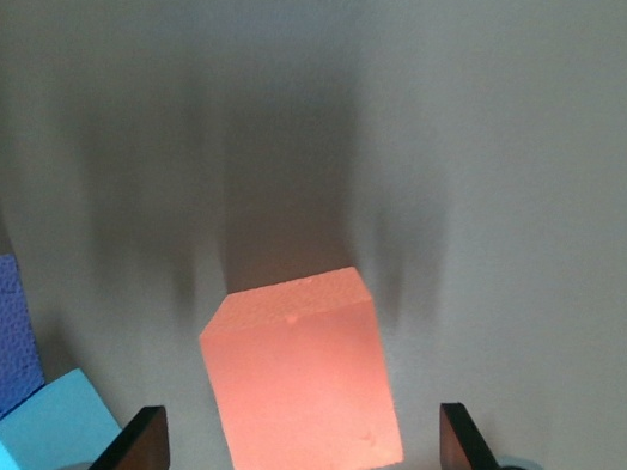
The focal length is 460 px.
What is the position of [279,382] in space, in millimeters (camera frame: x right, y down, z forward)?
(-11, 49, 155)

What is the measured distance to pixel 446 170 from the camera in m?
0.208

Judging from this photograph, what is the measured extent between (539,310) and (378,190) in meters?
0.097

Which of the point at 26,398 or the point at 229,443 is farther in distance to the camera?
the point at 26,398

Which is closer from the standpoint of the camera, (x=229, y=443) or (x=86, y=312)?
(x=229, y=443)

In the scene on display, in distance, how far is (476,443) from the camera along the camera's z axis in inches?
4.67

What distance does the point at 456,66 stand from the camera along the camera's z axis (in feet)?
0.667

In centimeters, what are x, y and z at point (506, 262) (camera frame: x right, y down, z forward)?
(9.1, 1.3, 21.4)

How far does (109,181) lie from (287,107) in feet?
0.274

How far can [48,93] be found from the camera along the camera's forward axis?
0.199 meters

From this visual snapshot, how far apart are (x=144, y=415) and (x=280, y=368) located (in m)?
0.044

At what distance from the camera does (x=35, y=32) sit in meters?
0.197

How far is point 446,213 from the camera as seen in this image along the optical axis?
210 mm

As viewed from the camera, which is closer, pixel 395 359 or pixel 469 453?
pixel 469 453

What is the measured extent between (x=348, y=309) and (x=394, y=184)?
0.250 feet

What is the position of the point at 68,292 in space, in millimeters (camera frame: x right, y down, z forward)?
(-108, 26, 209)

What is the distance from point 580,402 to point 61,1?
0.981 ft

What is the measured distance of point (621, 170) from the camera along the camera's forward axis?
0.691ft

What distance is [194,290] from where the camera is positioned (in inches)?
8.28

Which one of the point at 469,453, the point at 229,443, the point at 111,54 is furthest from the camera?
the point at 111,54

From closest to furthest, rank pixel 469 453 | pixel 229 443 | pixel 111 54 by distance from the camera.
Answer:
1. pixel 469 453
2. pixel 229 443
3. pixel 111 54

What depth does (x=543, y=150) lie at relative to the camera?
209 millimetres

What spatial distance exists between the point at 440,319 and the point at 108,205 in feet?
0.521
